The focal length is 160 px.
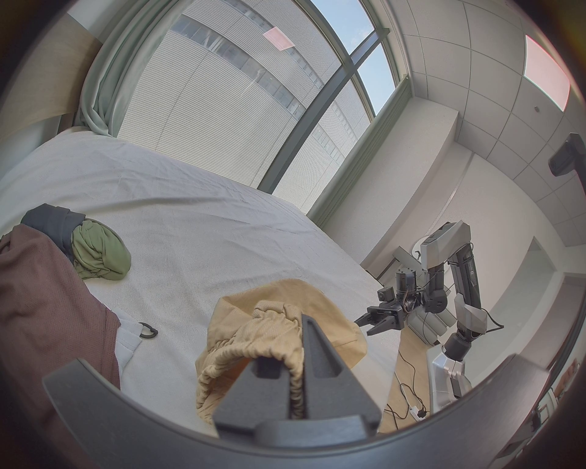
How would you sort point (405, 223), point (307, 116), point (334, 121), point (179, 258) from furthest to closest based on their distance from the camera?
point (405, 223) → point (334, 121) → point (307, 116) → point (179, 258)

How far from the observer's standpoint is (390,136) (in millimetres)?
1847

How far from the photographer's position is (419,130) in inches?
62.84

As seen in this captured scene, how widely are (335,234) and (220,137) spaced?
183.0cm

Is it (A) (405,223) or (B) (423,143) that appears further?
(A) (405,223)

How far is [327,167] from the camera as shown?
181.0 cm

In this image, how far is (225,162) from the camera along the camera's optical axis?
1.203m

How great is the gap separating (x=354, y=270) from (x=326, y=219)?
4.381ft

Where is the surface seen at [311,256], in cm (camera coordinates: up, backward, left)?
(-10.6, -76.0, -9.3)

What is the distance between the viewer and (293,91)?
111.3 centimetres

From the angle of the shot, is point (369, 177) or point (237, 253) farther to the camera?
point (369, 177)

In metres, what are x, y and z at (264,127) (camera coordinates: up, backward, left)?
(0.936, -1.208, 0.245)

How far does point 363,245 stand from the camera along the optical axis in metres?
2.010

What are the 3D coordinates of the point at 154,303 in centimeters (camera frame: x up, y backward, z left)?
(-11.2, -19.3, 22.3)

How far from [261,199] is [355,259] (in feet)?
5.032

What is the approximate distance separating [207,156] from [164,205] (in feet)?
2.965

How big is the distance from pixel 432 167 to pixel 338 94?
1.554 meters

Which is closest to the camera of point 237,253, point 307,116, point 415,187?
point 237,253

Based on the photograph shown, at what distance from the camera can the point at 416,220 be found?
2.177 meters

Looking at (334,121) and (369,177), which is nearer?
(334,121)

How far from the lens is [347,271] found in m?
0.880

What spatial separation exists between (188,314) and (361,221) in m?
2.162

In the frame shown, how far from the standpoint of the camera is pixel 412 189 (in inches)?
66.12
